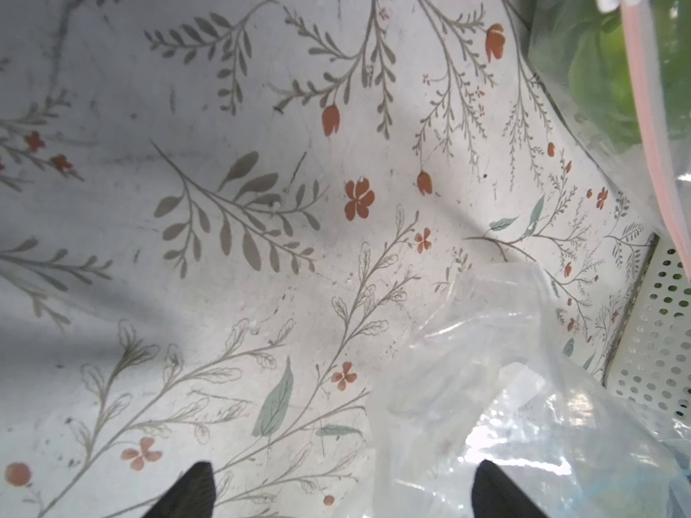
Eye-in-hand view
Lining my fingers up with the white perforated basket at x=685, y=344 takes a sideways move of 319 millimetres right.
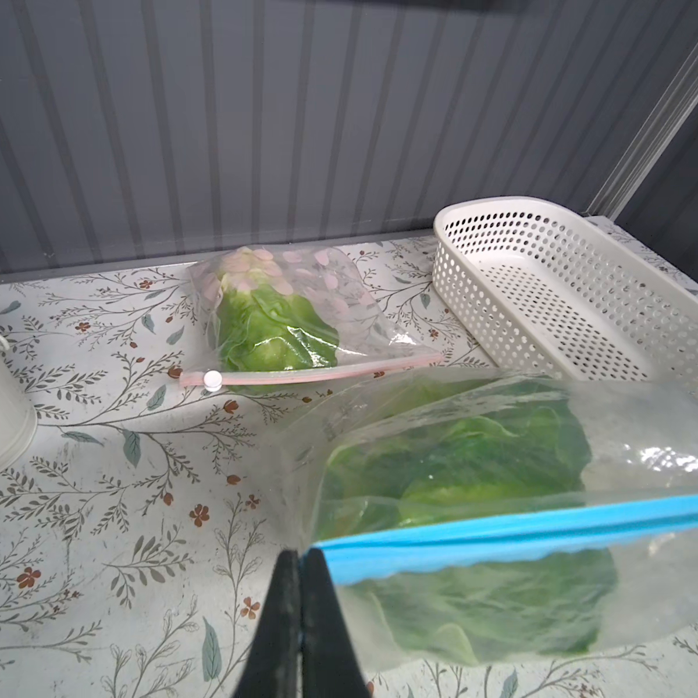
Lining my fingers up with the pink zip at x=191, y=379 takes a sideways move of 94 millimetres left.
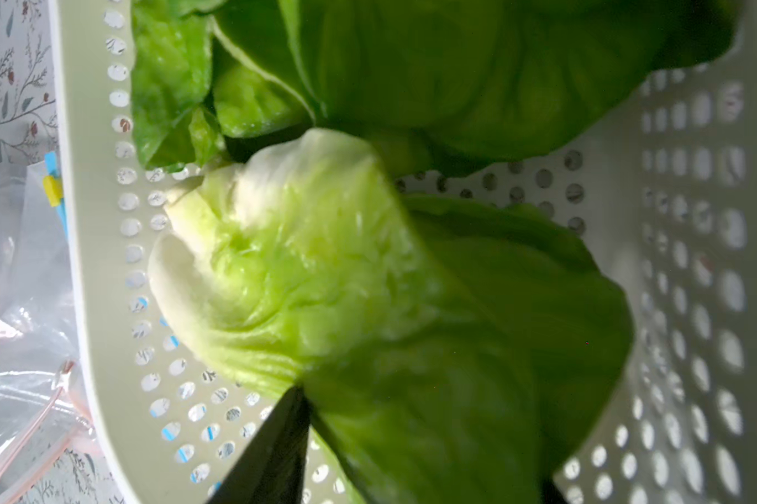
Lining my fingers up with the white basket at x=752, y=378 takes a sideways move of 65 millimetres right.
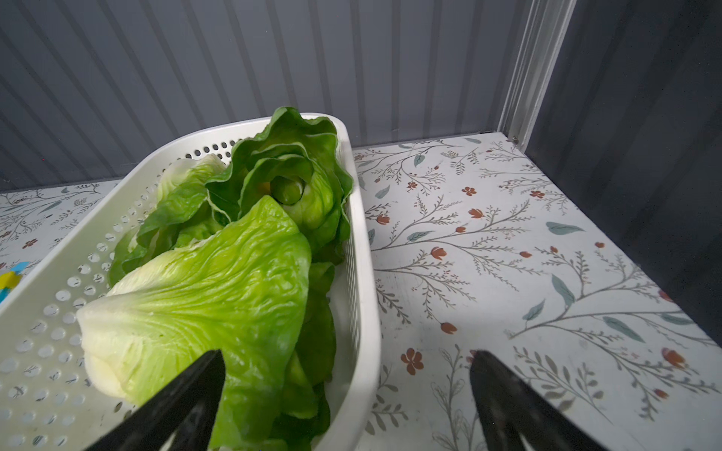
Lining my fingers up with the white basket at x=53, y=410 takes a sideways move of 201 millimetres left.
